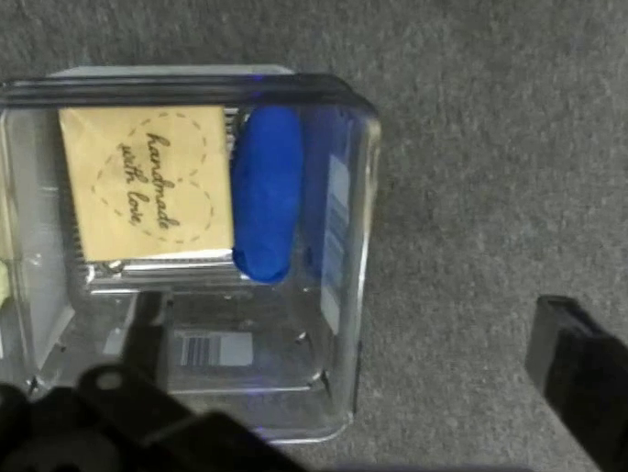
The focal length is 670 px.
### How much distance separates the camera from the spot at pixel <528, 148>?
28 cm

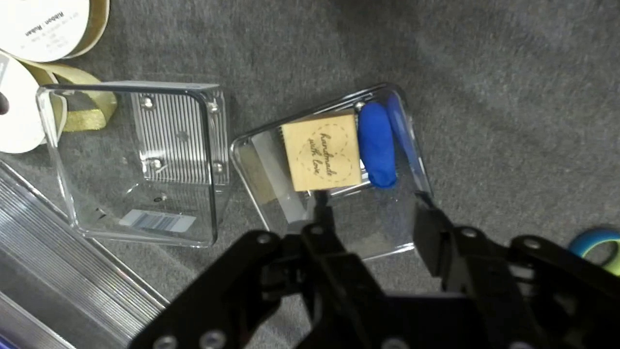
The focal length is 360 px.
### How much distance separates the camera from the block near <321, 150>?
25 cm

